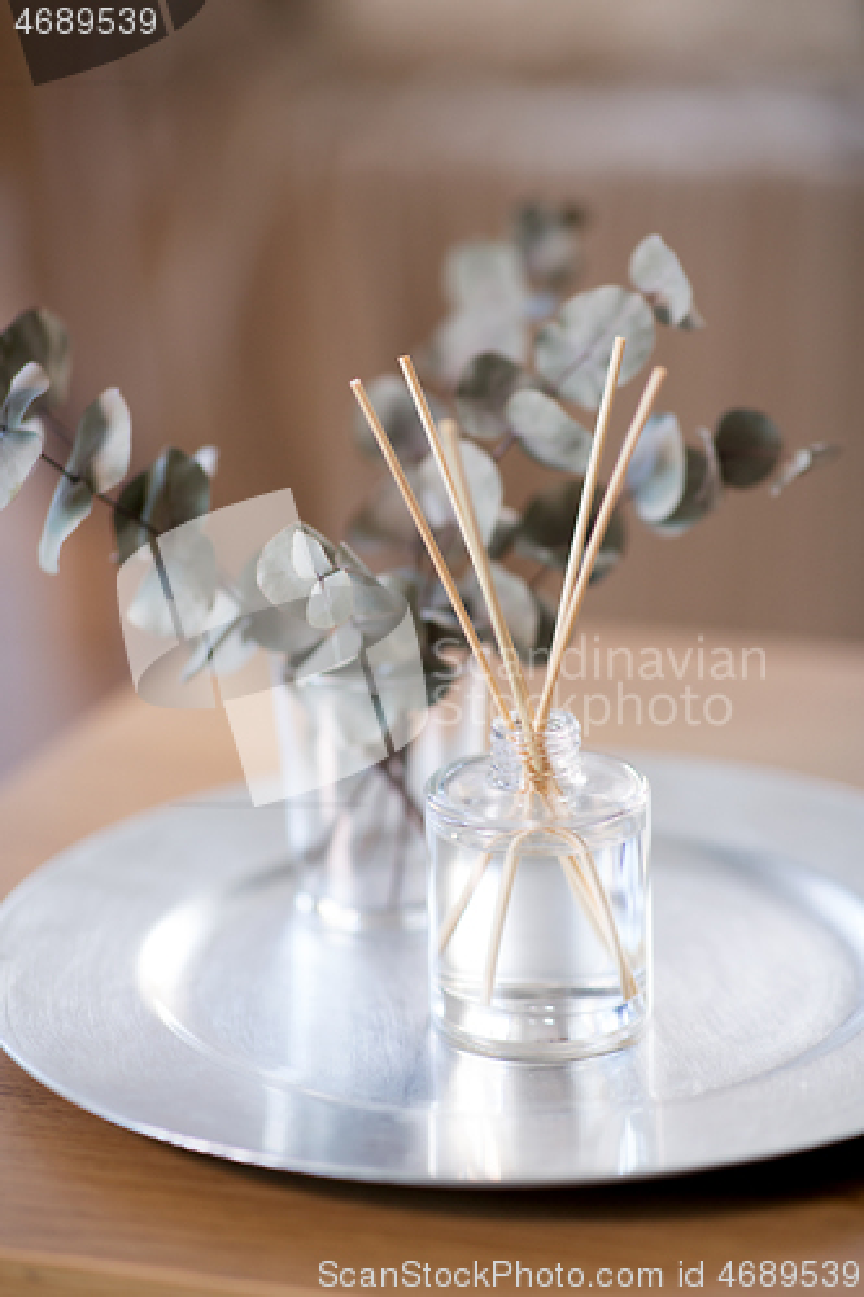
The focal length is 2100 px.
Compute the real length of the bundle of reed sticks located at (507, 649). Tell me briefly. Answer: It's 7.7 inches long.
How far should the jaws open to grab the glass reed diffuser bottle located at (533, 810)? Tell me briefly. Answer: Just about 2.6 inches.
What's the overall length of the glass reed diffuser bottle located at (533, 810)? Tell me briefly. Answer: It's 8.5 inches long.
